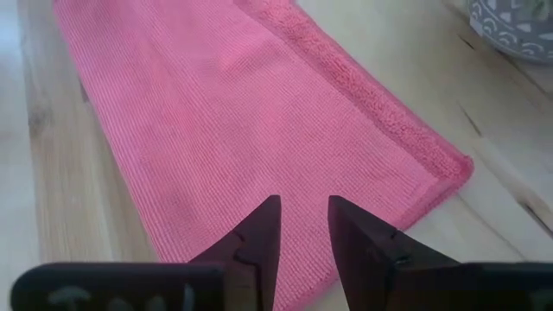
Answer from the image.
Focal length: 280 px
I need to move sideways to line up with the pink towel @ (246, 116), and the move is 3.1 centimetres to the left.
The axial distance from the jaws to the pink towel is 8.1 centimetres.
